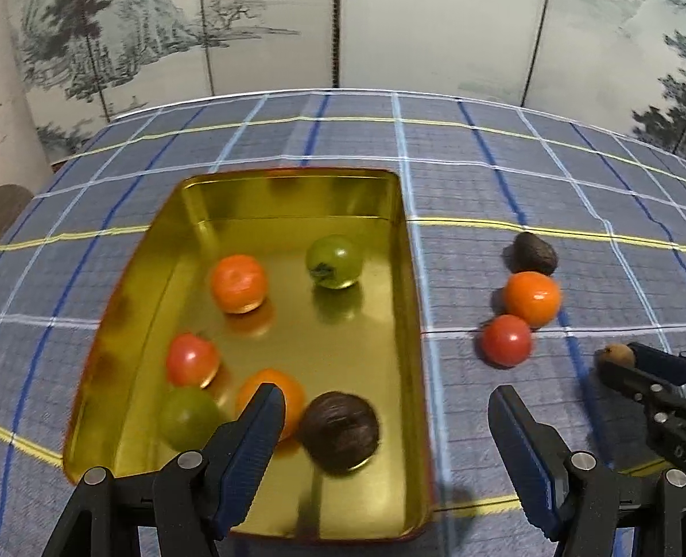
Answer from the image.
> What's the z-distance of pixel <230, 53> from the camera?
87.7 centimeters
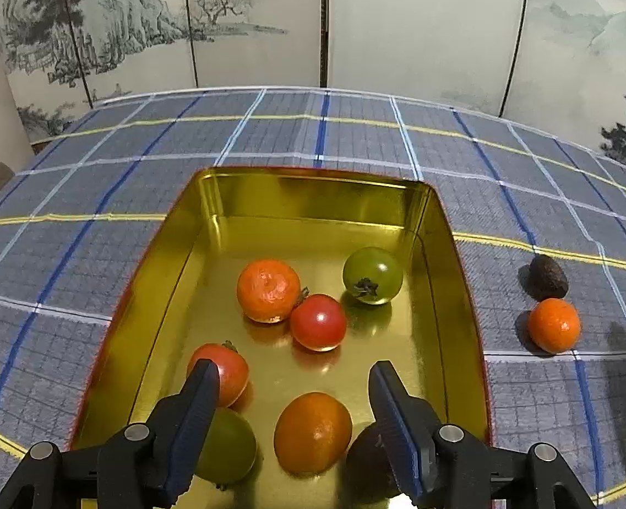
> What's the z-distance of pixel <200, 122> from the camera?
41.9 centimeters
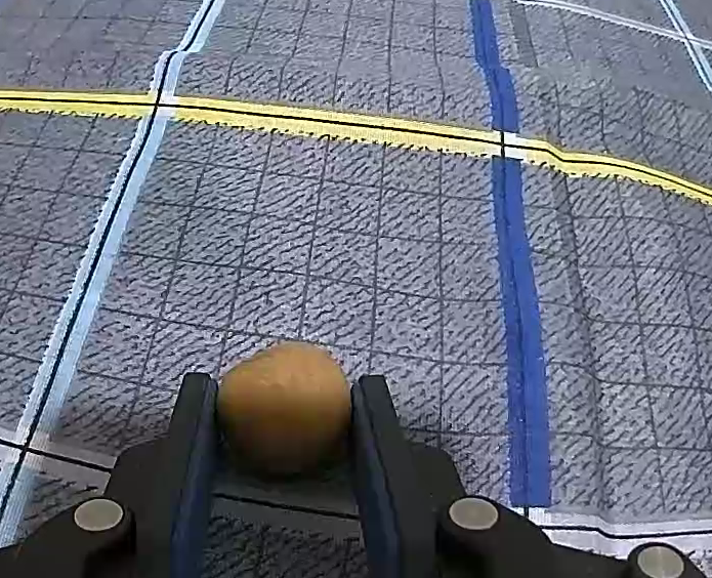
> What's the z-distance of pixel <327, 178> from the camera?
17.0 centimeters
